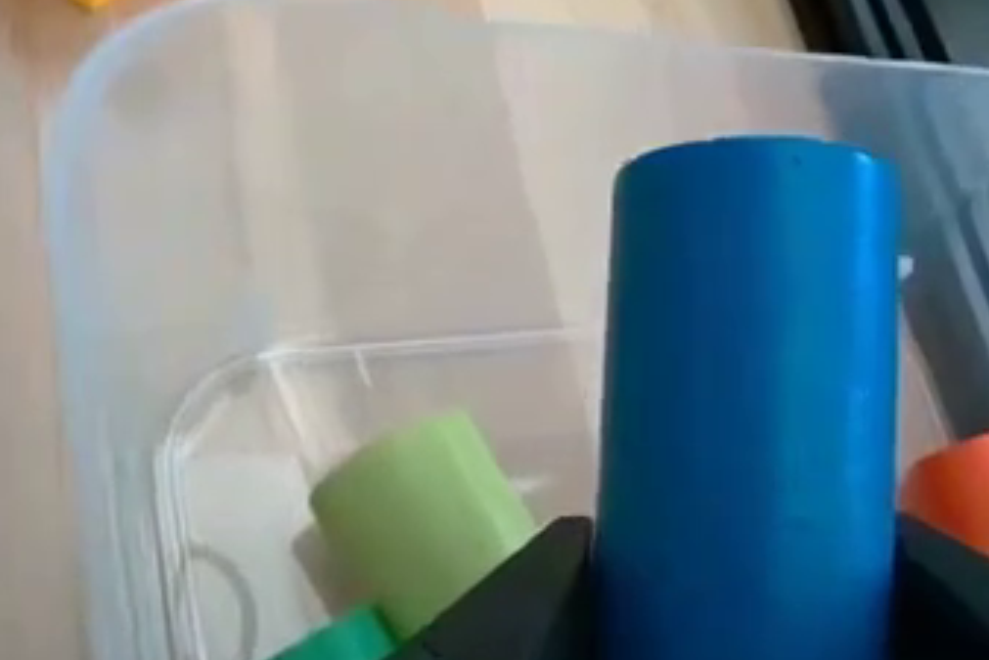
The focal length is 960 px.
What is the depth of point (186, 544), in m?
0.15
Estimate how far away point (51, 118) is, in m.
0.17
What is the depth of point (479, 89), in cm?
21.7
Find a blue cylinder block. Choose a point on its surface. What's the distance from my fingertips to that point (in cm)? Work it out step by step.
Where the fingertips would meet: pixel (722, 571), depth ≈ 10.9 cm
Blue cylinder block: pixel (752, 470), depth ≈ 8.6 cm
Ahead = object depth − fingertip depth = 8.6 − 10.9 = -2.3 cm
Right of the fingertips ≈ 0.1 cm
Down from the fingertips ≈ -1.3 cm
Total distance = √(ahead² + right² + down²) = √((-2.3)² + 0.1² + (-1.3)²) = 2.6 cm
